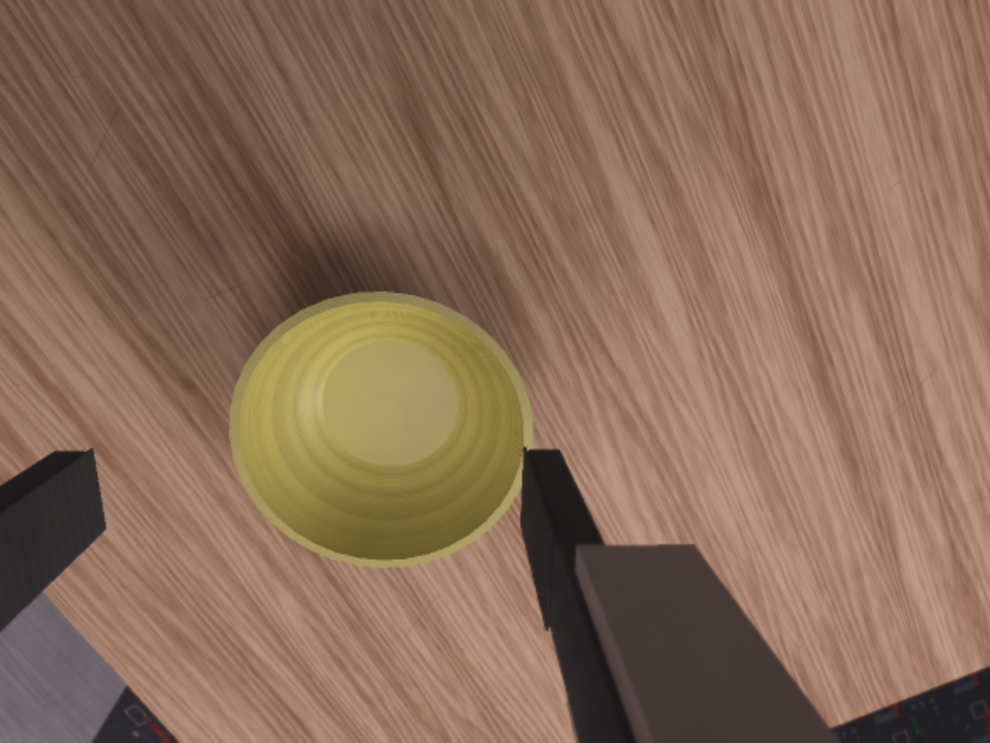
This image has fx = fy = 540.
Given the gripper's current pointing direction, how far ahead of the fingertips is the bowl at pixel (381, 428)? 0.071 meters.
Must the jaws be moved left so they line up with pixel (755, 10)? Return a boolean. False
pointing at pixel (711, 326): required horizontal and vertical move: Right by 0.128 meters and up by 0.022 meters.
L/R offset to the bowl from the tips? Right by 0.008 meters.
